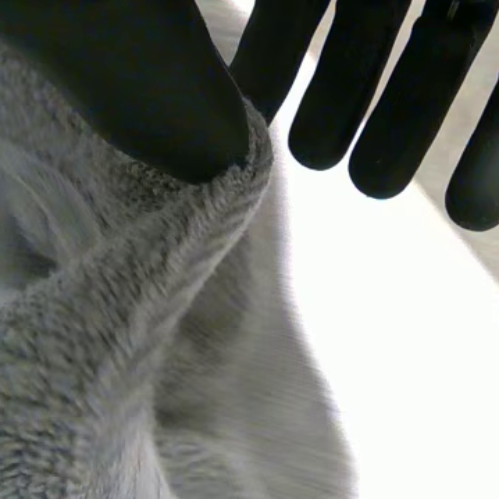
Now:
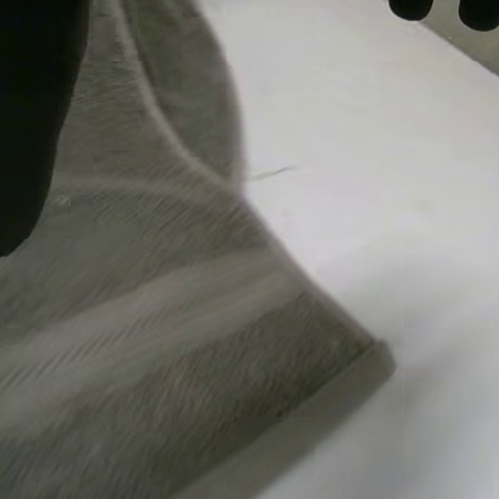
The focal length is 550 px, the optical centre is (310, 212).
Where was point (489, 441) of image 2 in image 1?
out of view
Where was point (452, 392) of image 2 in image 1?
out of view
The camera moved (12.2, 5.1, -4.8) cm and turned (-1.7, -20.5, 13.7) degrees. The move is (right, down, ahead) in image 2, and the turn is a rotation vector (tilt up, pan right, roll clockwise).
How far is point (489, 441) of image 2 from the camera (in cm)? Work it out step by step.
Same point in image 1: out of view, so can't triangulate
Depth ≈ 27.0 cm
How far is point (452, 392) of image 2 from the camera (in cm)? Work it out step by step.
Same point in image 1: out of view, so can't triangulate
Depth ≈ 28.5 cm
